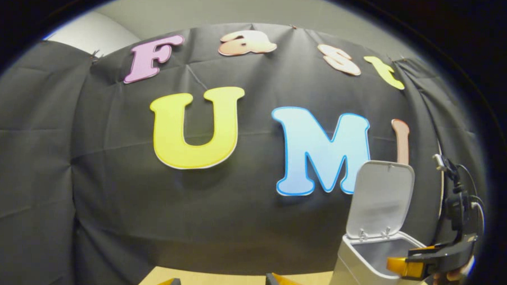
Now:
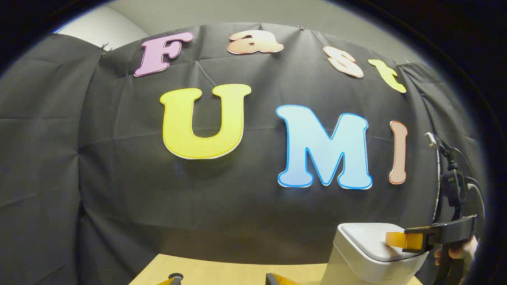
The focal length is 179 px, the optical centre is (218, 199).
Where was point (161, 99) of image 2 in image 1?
[151, 106]
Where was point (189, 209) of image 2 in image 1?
[184, 221]
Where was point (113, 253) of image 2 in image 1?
[111, 266]
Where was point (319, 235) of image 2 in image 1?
[323, 245]
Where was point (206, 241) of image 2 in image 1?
[203, 254]
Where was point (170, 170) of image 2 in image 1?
[163, 180]
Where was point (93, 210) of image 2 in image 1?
[87, 222]
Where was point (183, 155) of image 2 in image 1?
[175, 165]
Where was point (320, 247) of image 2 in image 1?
[324, 257]
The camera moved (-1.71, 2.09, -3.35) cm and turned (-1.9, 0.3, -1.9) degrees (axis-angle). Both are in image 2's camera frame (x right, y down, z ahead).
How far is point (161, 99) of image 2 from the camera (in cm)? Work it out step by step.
Same point in image 1: (151, 106)
Lens distortion: too large to triangulate
Estimated depth: about 59.1 cm
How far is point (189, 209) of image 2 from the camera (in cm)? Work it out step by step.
Same point in image 1: (184, 221)
Lens distortion: small
Corrected for the turn = (184, 221) rotated by (1.9, -0.3, 1.9) degrees = (183, 214)
Shift in x = 183 - 189 = -6 px, too small to triangulate
Estimated depth: about 65.5 cm
